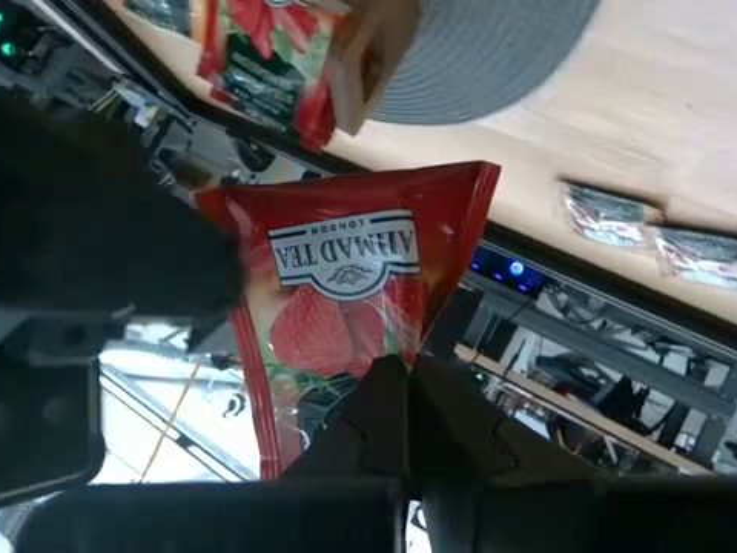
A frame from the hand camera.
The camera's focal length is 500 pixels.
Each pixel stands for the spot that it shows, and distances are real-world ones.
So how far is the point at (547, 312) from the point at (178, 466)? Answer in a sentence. It comes to 9.3 ft.
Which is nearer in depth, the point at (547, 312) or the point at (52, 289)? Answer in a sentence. I'd say the point at (52, 289).
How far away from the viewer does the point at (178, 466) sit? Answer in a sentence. The point at (178, 466) sits about 11.9 ft away.
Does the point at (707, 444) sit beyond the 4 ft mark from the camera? Yes
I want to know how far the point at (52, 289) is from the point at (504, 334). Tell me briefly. Best guess: 9.3 ft.
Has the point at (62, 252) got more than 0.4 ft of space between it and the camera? No
